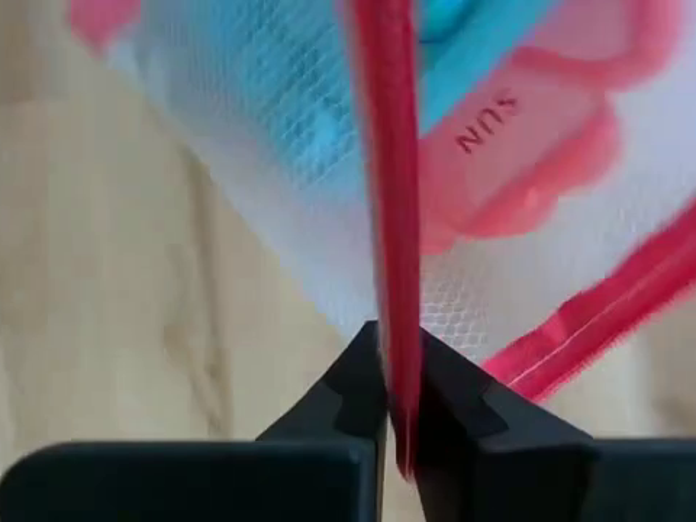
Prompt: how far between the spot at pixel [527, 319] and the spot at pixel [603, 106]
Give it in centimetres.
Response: ~9.4 centimetres

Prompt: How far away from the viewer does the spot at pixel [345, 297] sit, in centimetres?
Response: ~19.5 centimetres

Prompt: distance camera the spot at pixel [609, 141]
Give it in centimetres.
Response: ~19.2 centimetres

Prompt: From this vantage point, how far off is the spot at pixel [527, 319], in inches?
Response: ~7.5 inches

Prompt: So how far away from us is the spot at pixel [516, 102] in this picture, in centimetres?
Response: ~19.2 centimetres

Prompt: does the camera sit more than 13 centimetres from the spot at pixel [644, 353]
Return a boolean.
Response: true

